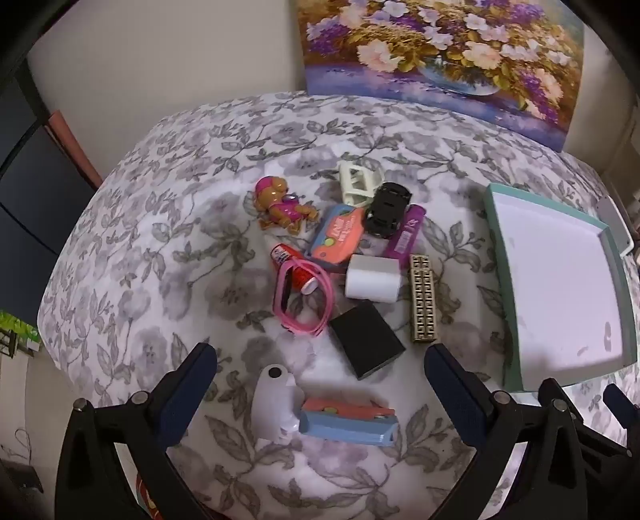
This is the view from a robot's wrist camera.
**What distance is pixel [475, 391] from the camera at?**
approx. 67 millimetres

**Give me the range from the camera to pixel [273, 292].**
approx. 232 millimetres

**Depth reading at pixel [336, 84]?**
approx. 390 millimetres

**In terms of depth, which comes first from the camera: pixel [342, 159] or pixel [323, 227]?**
pixel [323, 227]

**Checking: how far is pixel [218, 474] from my camera right now?**
approx. 156 millimetres

**Report the point-to-point distance between pixel [273, 292] and pixel [336, 84].**
approx. 442 millimetres

**What's the camera depth reading for pixel [419, 219]?**
approx. 239 millimetres

